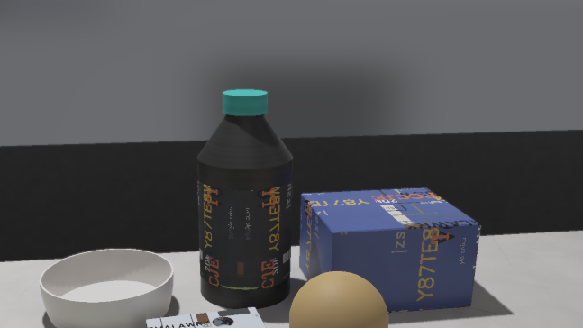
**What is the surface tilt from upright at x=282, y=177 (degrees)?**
0°.

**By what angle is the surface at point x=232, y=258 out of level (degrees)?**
90°.

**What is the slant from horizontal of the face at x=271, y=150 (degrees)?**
55°.

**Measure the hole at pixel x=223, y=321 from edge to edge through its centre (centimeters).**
1.4 cm.

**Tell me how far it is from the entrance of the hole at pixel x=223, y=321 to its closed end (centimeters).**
0.5 cm.

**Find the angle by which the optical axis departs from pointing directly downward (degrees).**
76°.

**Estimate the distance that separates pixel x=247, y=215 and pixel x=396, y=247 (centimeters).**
10.1 cm.

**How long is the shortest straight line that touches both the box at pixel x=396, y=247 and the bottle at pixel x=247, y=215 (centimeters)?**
1.6 cm.

